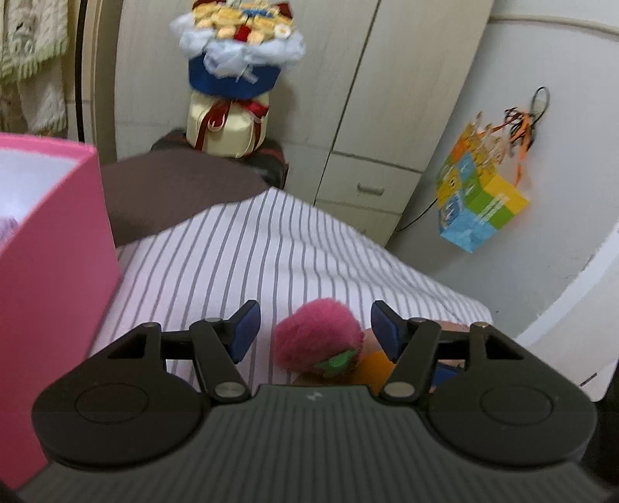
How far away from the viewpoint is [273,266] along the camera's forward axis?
24.8cm

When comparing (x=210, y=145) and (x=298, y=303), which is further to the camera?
(x=210, y=145)

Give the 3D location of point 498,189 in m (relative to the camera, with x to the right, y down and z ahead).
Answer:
(0.367, -0.096, 0.478)

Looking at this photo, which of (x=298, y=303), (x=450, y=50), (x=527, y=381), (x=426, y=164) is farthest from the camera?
(x=426, y=164)

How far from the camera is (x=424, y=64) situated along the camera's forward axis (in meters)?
0.693

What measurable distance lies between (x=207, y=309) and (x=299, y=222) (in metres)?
0.170

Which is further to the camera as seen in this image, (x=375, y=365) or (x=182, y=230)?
(x=182, y=230)

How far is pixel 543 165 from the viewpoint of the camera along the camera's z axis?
456 millimetres

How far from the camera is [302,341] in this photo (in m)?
0.156

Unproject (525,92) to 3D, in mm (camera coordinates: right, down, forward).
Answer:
(538, -368, 506)

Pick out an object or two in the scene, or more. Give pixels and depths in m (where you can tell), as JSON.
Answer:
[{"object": "pink plush strawberry", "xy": [318, 336], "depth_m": 0.154}, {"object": "pink box", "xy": [50, 248]}]

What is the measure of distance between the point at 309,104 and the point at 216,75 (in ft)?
1.189

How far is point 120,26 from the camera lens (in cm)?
50.6

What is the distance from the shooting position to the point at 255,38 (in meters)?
0.422

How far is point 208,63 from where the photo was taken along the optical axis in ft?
1.387

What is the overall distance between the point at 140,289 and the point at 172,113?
727 millimetres

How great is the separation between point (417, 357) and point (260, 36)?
21.49 inches

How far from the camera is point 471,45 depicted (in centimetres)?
64.0
